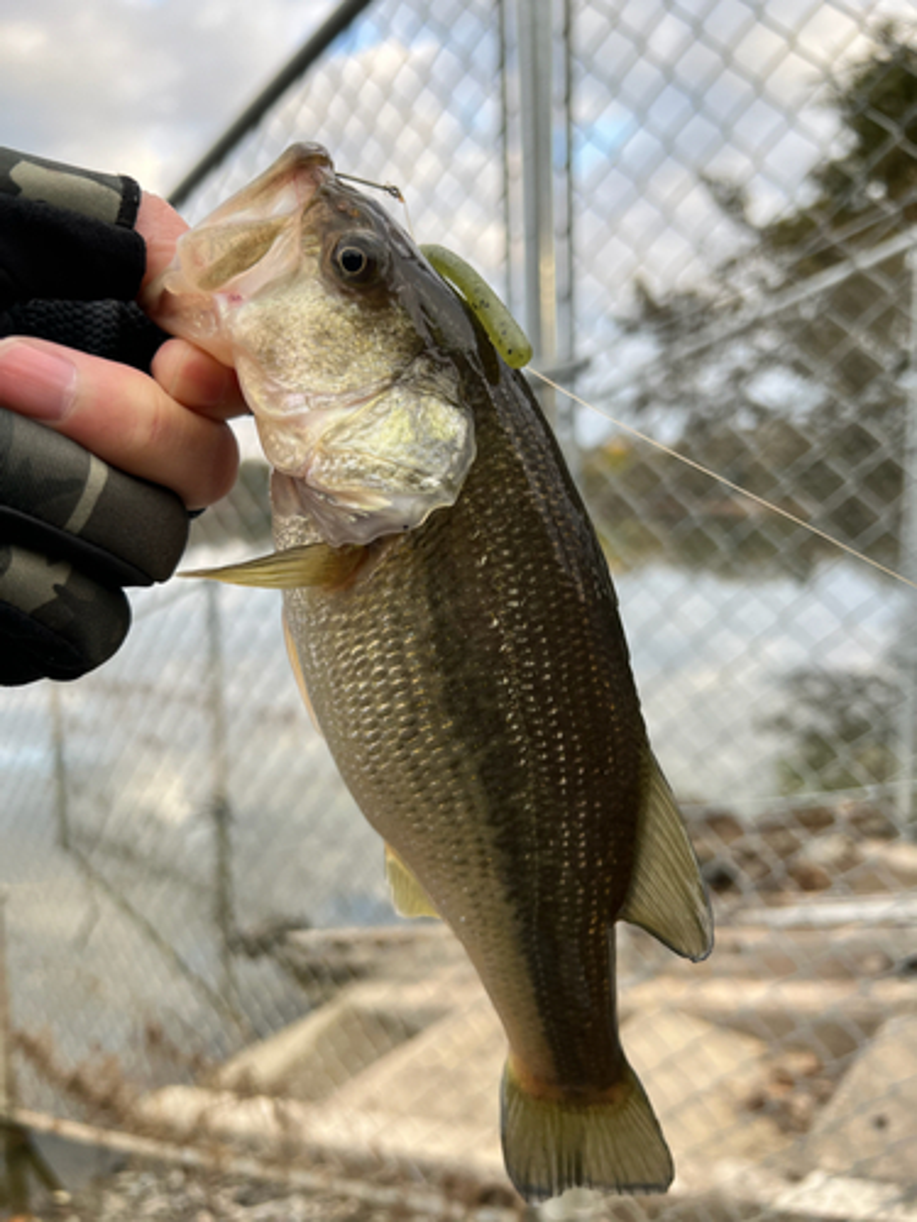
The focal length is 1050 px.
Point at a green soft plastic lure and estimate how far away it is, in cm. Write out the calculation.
Location: (482, 304)
Opposite edges: (434, 245), (526, 362)
Span in pixels = √((526 − 434)² + (362 − 245)²) = 149 px
True span ≈ 3.0 cm
Distance = focal length × true span ÷ span in pixels = 1050 × 3.0 ÷ 149 = 21.1 cm
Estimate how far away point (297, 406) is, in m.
0.22
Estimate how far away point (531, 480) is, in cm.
21.4
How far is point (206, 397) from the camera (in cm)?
22.4
